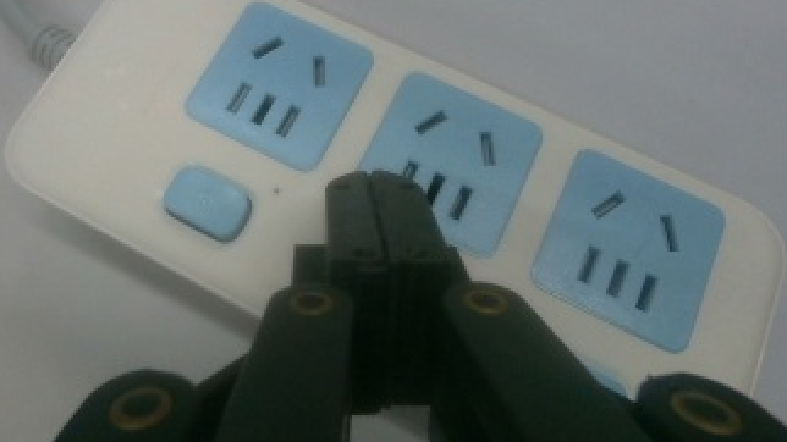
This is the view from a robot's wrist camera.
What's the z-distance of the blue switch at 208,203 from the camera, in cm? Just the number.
11.3

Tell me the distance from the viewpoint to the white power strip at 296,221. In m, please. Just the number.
0.113

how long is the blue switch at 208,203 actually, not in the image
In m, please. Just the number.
0.018

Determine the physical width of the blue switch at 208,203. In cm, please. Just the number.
1.2

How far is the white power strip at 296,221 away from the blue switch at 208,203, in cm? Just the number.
1.9

